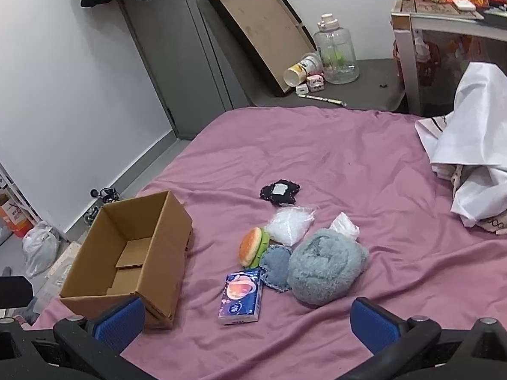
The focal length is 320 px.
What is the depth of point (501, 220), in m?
0.355
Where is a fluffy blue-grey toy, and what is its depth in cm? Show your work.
Position in the image: (324, 265)
Edges: (298, 299), (346, 237)
Apparent size = sqrt((346 - 298)^2 + (299 - 237)^2) = 78 px
Real size ≈ 9.3 cm
Depth = focal length * real size / apparent size = 320 * 9.3 / 78 = 38.2 cm
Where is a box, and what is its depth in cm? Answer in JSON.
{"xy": [132, 253], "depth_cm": 56.6}
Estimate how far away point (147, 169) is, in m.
1.774
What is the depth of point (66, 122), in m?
1.340
